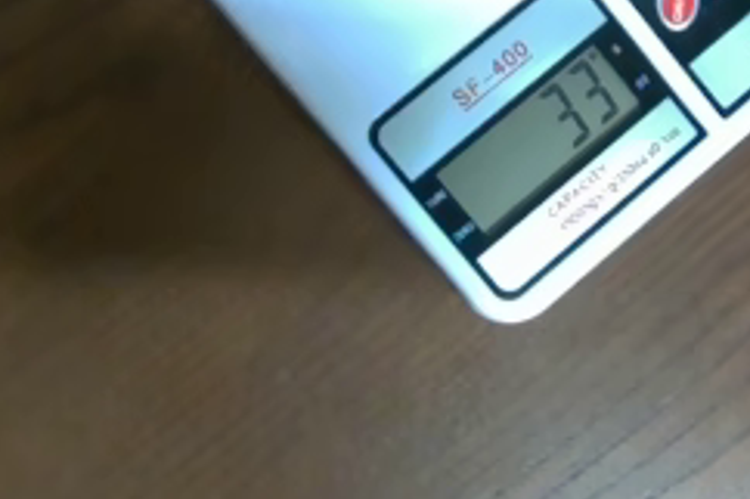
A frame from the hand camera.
**Question:** If you push the display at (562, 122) toward the centre of the photo, on which side of it are you, right or left?
**Answer:** right

**Question:** Which way should the wrist camera pan, left or right, to push the scale at (540, 23) out of the image soonest?
**Answer:** left

